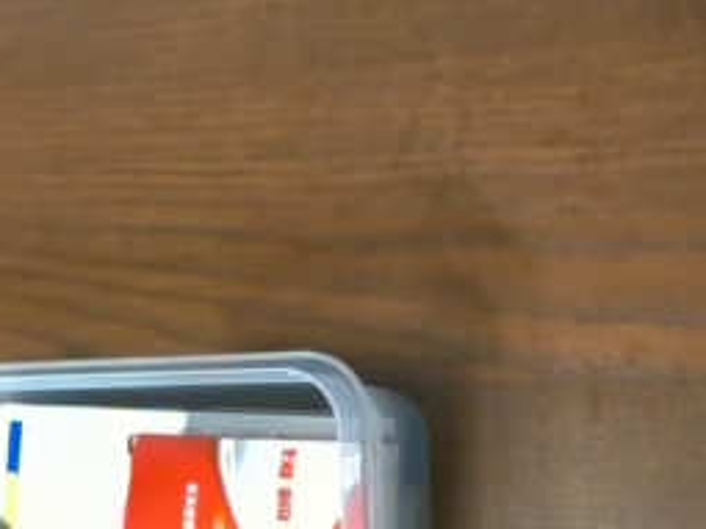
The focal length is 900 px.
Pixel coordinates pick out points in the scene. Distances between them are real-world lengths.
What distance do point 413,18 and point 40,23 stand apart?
19.0 cm

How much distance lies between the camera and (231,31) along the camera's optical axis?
0.40 metres

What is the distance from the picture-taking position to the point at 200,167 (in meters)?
0.40

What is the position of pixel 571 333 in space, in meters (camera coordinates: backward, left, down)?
(-0.325, -0.081, 0.026)

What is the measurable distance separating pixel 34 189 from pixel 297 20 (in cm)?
14.8

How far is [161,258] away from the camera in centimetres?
39.8

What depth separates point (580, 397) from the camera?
1.052 ft

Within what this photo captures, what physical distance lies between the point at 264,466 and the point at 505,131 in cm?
15.5

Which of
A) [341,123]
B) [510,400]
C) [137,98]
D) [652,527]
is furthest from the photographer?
[137,98]

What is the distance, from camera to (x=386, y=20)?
373 millimetres

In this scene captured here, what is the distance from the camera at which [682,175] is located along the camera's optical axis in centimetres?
31.7

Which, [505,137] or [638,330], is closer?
[638,330]

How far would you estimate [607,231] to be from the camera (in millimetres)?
326

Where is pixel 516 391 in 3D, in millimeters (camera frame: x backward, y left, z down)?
(-330, -61, 47)

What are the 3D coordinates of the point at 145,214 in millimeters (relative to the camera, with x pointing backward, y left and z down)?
(-406, 90, -22)

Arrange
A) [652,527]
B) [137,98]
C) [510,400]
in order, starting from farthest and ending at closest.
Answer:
[137,98], [510,400], [652,527]

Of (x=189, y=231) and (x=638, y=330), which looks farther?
(x=189, y=231)

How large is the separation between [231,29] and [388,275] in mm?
135

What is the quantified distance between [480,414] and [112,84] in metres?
0.23

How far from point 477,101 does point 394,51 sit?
4.3cm

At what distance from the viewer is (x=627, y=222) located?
12.72 inches

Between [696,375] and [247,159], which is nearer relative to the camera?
[696,375]

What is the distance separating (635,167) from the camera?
0.33 metres
